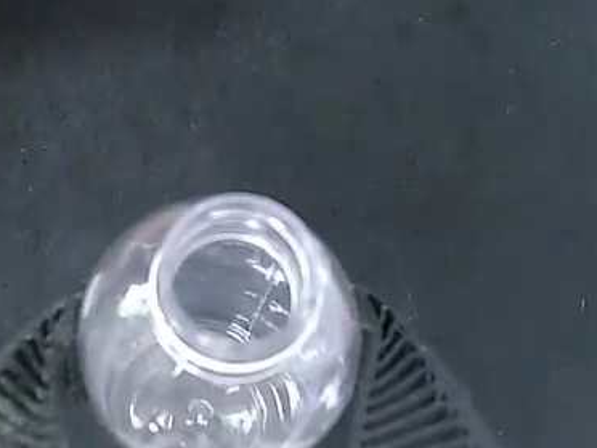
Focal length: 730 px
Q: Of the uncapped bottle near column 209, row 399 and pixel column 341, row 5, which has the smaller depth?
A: the uncapped bottle near column 209, row 399
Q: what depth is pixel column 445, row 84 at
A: about 0.253 metres
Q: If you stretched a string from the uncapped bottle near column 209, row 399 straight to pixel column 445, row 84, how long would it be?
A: about 0.171 metres
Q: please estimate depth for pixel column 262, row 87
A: about 0.236 metres
